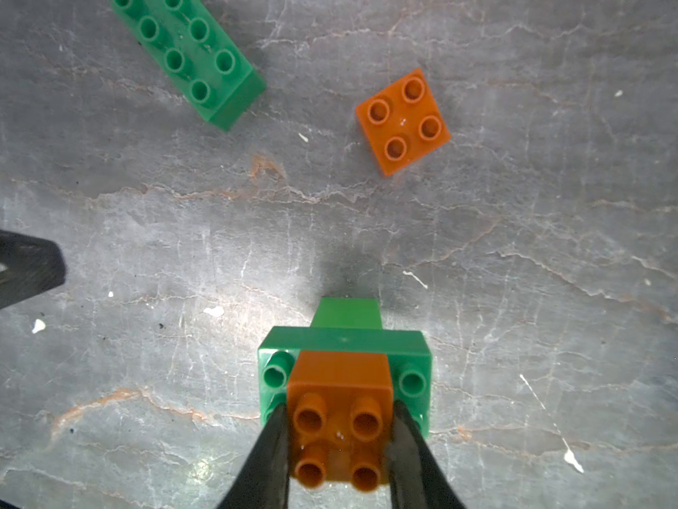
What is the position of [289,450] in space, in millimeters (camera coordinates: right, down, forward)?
(-15, 54, 85)

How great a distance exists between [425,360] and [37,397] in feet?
0.817

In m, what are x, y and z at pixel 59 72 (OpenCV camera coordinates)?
(-0.150, -0.091, 0.152)

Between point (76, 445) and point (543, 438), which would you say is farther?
point (76, 445)

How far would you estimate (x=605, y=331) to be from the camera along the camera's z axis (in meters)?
0.150

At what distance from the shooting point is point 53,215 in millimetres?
165

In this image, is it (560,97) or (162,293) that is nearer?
(560,97)

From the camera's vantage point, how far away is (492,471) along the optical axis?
6.63 inches

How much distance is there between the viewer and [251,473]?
2.57 inches

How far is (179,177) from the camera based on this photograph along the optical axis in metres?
0.156

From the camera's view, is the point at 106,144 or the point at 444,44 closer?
the point at 444,44

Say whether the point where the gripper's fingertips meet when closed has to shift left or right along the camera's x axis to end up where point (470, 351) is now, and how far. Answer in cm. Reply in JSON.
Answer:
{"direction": "right", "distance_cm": 7.3}

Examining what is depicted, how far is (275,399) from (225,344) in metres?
0.077

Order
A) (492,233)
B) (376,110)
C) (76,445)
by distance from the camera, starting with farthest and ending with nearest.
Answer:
(76,445) → (492,233) → (376,110)

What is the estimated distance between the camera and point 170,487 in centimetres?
18.9

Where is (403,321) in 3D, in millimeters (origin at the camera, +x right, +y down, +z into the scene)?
(36, 35, 158)

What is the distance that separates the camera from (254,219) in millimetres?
156

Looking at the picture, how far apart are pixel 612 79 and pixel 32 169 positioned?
1.000ft

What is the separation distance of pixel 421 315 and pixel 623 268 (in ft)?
0.339

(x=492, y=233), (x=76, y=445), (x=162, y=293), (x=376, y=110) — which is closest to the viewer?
(x=376, y=110)

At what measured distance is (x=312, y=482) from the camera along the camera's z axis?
8.3 centimetres

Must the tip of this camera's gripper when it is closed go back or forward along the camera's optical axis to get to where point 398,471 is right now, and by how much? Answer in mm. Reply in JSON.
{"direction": "back", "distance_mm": 20}

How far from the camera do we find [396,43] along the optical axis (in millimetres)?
137

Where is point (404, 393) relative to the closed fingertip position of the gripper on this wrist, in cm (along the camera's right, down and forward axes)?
(2.2, -0.5, 0.3)

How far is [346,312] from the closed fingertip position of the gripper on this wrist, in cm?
4.8

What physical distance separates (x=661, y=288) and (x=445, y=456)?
141mm

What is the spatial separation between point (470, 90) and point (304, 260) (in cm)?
11.5
